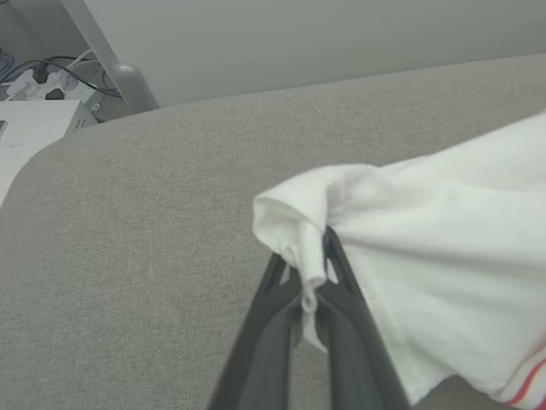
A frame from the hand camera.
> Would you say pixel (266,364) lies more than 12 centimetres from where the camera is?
No.
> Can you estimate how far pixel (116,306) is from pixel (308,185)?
Straight line: 21.6 centimetres.
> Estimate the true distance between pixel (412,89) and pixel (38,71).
It's about 91.5 centimetres.
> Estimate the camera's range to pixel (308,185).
The depth is 9.0 centimetres.
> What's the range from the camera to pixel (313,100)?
Approximately 34.3 centimetres.
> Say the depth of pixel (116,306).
Close to 25.6 centimetres.
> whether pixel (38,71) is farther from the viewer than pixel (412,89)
Yes.
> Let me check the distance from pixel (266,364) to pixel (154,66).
Estimated: 59.9 centimetres.
